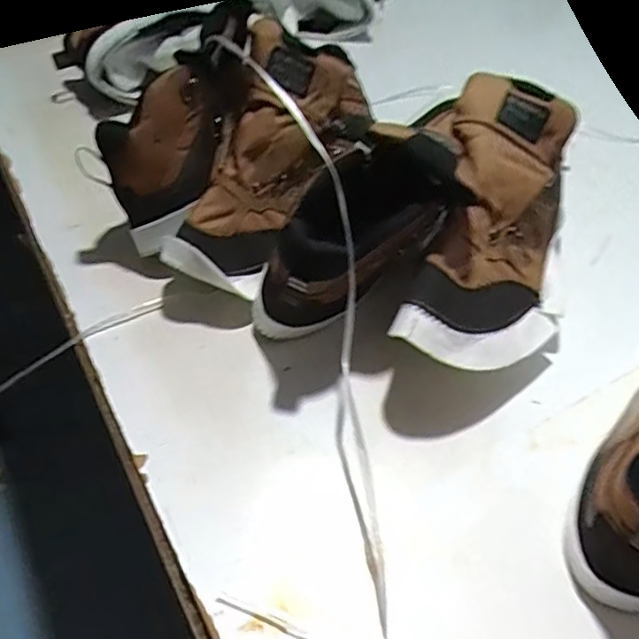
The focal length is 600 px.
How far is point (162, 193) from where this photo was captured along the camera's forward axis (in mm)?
544

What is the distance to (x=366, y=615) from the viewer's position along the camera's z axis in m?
0.341

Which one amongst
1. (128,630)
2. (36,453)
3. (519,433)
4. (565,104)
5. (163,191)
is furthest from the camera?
(128,630)

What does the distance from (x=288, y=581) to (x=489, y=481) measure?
0.150m

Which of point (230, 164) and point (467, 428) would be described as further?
point (230, 164)

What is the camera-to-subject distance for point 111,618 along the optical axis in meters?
1.402

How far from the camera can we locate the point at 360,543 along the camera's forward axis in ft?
1.211

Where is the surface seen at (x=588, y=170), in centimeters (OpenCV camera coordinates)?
(30.1, -16.7, 67.4)

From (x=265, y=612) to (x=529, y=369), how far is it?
26.5 centimetres

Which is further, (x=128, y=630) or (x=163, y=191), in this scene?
(x=128, y=630)

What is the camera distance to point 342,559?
1.190 feet

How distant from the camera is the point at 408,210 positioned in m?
0.407

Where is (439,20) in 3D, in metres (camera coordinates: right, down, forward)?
(0.211, -0.526, 1.063)

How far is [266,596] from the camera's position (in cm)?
34.9

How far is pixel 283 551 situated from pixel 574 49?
120.9 centimetres

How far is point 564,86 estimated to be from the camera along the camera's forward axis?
4.112ft

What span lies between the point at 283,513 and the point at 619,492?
19.6cm

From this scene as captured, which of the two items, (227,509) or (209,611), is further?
(227,509)

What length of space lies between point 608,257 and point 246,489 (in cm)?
40.5

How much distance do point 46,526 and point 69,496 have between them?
8.4 cm

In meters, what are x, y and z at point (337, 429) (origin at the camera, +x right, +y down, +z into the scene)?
(0.013, 0.078, 0.425)

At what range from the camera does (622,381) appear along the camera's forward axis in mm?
471

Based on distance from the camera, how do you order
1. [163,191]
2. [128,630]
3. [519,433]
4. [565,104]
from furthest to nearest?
[128,630] → [163,191] → [565,104] → [519,433]
